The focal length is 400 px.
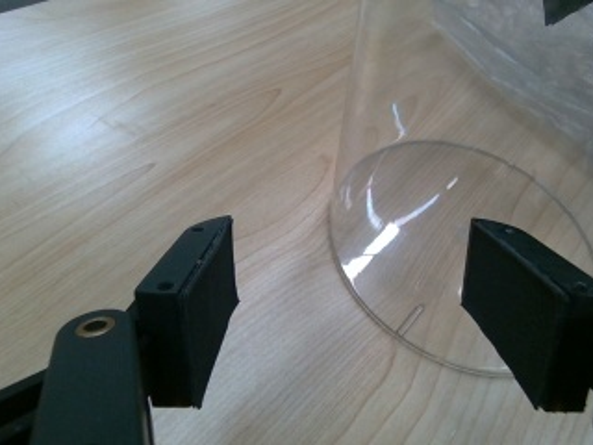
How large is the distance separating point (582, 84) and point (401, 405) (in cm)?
29.6

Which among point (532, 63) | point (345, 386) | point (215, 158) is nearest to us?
point (345, 386)

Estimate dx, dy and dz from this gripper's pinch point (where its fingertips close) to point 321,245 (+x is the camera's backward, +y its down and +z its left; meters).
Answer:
(-0.082, 0.004, 0.003)

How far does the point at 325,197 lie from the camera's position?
0.699ft

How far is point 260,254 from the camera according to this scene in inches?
7.45

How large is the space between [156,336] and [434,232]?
165 mm

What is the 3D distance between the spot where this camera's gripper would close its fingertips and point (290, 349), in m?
0.070

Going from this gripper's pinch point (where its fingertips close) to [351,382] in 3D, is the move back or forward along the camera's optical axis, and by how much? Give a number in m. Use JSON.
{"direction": "forward", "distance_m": 0.045}

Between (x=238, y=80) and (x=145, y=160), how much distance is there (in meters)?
0.089

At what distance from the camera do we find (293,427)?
14.7 centimetres

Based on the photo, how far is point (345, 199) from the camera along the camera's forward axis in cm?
21.4

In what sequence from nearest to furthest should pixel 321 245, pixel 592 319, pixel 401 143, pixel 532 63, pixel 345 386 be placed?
pixel 592 319 → pixel 345 386 → pixel 321 245 → pixel 401 143 → pixel 532 63

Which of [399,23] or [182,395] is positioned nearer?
[182,395]

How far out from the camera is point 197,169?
0.713 feet

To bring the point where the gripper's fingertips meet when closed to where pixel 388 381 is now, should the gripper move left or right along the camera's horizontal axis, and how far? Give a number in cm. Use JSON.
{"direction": "right", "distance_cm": 2.2}

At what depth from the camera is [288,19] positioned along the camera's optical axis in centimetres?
32.0

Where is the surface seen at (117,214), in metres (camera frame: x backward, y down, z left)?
(-0.196, -0.004, 0.085)

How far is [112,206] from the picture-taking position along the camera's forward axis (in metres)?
0.199

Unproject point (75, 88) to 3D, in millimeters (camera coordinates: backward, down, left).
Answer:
(-249, -82, 134)

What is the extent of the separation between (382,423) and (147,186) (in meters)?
0.155

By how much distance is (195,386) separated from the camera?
0.246 feet

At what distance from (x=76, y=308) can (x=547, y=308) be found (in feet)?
0.548

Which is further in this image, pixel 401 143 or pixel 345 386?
pixel 401 143

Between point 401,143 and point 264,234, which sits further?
point 401,143

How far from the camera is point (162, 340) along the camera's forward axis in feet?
0.237

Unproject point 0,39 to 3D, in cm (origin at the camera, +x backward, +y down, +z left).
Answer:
(-27.1, -12.0, 19.3)

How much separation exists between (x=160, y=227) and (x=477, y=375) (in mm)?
155
